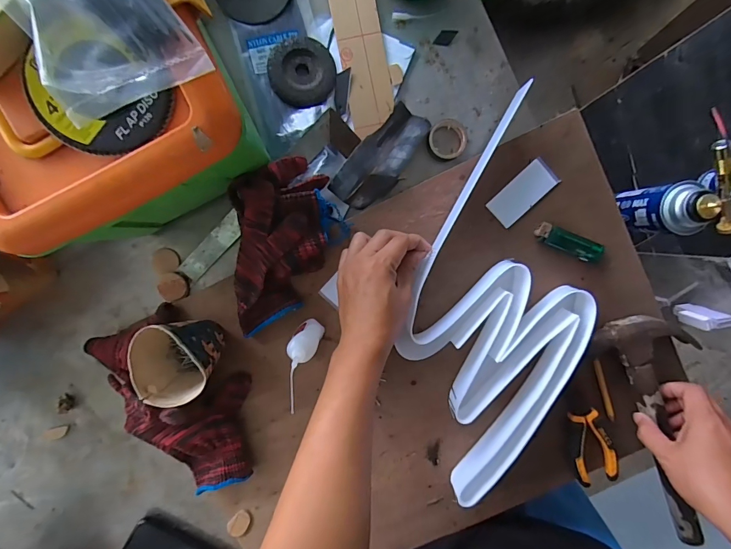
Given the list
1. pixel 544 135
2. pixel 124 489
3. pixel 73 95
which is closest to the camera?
pixel 73 95

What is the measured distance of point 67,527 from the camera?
0.507 metres

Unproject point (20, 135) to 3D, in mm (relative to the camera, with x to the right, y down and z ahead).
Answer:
(-245, -99, 271)

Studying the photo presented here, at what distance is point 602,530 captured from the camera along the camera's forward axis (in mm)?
535

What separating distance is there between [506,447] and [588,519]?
236mm

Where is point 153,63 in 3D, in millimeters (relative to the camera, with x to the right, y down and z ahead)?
(-145, -144, 261)

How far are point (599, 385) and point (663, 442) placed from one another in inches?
3.17

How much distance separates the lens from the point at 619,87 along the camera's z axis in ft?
2.012

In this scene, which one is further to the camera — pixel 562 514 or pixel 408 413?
pixel 562 514

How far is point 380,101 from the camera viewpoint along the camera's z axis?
0.445 meters

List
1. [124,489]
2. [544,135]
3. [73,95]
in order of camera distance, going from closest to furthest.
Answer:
[73,95] < [544,135] < [124,489]

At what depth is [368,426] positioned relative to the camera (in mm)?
361

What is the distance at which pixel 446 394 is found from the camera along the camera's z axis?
18.46 inches

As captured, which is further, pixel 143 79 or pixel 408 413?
pixel 408 413

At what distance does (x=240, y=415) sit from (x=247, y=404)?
0.016 metres

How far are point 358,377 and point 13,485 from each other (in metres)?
0.498

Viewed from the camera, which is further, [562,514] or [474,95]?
[562,514]

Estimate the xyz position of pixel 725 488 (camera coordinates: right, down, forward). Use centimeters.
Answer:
(33.5, 19.9, 35.5)

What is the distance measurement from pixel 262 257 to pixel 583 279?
0.376 m

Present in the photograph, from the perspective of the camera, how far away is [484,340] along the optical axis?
441 millimetres

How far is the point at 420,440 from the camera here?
18.87 inches

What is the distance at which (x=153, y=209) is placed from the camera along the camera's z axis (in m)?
0.444

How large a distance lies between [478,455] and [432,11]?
0.530 metres
